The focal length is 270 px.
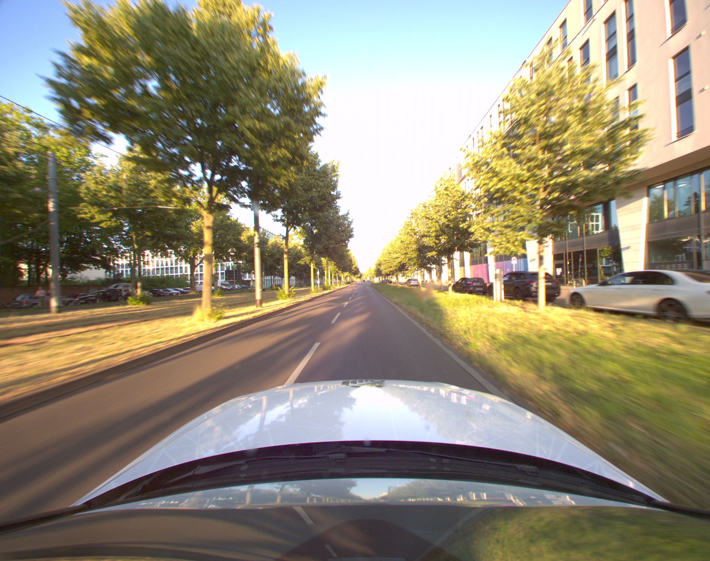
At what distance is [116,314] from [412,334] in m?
14.8

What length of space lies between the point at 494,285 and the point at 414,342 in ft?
29.7

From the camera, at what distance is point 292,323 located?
950 centimetres

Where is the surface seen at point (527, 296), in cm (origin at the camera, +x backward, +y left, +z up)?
(-1410, -887, -93)

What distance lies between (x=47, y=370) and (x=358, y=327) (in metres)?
6.51

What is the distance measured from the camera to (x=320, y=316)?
444 inches

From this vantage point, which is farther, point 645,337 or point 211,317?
point 211,317

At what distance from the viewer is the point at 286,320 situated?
10106 millimetres

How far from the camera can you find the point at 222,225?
29.2 meters

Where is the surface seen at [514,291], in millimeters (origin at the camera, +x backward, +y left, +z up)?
(-14546, -8479, -678)

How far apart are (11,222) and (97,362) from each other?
14533mm

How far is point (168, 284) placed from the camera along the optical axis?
206 ft

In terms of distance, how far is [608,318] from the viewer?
7390mm

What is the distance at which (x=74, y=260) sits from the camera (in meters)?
35.0

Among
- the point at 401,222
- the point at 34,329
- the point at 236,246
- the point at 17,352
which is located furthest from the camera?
the point at 236,246

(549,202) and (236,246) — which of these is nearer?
(549,202)

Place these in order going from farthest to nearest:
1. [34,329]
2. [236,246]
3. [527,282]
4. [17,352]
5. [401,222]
1. [236,246]
2. [401,222]
3. [527,282]
4. [34,329]
5. [17,352]

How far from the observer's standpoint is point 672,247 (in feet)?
62.1

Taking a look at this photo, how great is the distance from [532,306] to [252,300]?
18681mm

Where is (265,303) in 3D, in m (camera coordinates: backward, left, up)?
(-16.98, 6.04, -1.58)

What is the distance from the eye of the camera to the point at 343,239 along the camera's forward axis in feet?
89.5

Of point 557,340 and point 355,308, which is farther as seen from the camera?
point 355,308

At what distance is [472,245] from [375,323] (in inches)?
447
